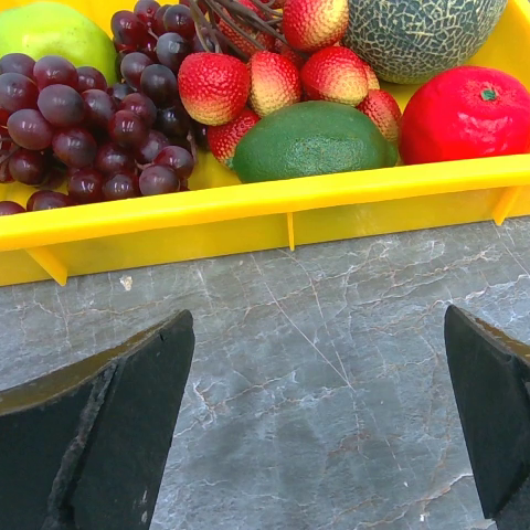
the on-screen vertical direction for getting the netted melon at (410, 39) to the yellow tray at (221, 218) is down
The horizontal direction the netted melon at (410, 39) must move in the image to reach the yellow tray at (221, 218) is left.
